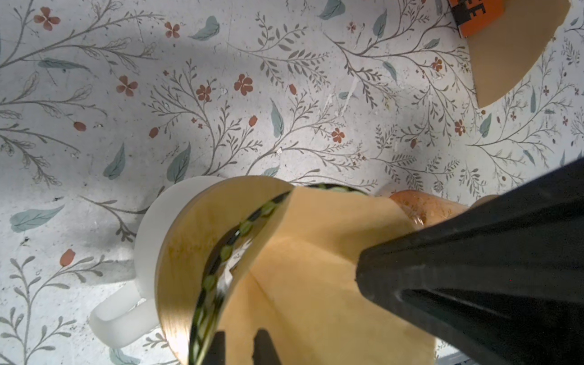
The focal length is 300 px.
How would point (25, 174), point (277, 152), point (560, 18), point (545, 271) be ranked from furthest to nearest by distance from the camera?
point (560, 18), point (277, 152), point (25, 174), point (545, 271)

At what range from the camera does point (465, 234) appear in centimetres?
10.8

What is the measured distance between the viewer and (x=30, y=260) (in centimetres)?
17.3

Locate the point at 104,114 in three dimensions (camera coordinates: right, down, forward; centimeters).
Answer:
(-13.3, -4.5, 19.5)

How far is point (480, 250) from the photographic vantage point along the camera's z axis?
99mm

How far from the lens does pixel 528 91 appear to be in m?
0.479

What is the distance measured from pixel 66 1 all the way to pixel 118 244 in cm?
16.2

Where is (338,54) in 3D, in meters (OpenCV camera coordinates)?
(0.042, -0.116, 0.304)

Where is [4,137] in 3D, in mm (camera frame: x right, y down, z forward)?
(-183, -27, 164)

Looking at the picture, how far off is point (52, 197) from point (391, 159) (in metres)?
0.310

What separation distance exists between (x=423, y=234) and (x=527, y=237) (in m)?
0.028

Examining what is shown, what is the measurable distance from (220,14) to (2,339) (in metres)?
0.265

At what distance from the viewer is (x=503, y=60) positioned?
1.238ft

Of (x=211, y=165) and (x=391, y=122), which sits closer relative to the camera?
(x=211, y=165)

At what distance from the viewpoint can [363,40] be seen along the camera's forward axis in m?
0.321

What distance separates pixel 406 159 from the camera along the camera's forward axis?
355mm

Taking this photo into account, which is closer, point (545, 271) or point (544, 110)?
point (545, 271)

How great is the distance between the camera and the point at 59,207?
18.1 cm

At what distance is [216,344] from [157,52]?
20.3cm

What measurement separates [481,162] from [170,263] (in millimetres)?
412

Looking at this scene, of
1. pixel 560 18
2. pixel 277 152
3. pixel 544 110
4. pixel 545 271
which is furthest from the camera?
pixel 544 110

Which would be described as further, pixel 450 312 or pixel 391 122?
pixel 391 122

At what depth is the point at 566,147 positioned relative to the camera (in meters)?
0.530
